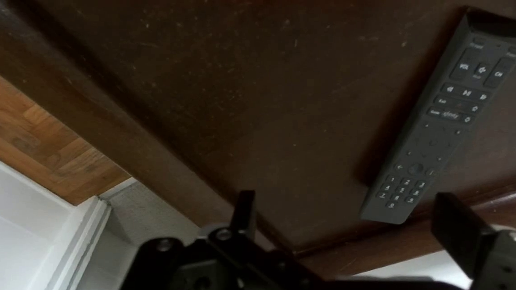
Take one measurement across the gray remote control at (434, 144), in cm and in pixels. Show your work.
Real span ≈ 17.9 cm
Endpoints: (392, 223), (503, 18)
Span in the image = √((503 - 392)² + (223 - 18)²) = 233 px
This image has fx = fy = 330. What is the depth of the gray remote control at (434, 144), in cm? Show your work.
Depth = focal length · real span / span in the image = 330 · 17.9 / 233 = 25.4 cm
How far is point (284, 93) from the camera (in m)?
0.24
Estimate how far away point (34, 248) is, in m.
1.17
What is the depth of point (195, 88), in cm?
23.6
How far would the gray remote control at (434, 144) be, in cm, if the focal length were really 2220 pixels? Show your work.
Depth = focal length · real span / span in the image = 2220 · 17.9 / 233 = 170.5 cm
